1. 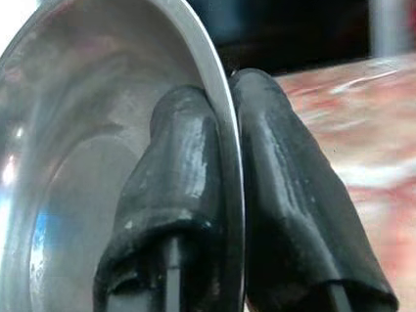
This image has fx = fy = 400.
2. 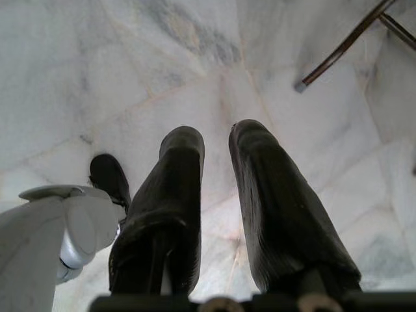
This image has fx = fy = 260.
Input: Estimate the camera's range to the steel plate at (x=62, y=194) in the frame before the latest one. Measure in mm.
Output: 179 mm from the camera.
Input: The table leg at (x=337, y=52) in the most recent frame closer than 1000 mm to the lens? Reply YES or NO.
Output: YES
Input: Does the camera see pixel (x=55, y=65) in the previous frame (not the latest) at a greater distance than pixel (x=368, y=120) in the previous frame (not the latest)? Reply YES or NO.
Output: NO
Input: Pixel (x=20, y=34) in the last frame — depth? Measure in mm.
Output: Approximately 565 mm.
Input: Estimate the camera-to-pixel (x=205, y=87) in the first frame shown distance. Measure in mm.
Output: I'd estimate 83 mm.
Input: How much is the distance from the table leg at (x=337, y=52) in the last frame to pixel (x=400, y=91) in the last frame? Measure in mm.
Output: My estimate is 346 mm.
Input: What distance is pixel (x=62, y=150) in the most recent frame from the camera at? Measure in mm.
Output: Its depth is about 589 mm.
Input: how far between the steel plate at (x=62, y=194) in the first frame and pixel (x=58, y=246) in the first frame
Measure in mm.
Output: Best guess: 23 mm.
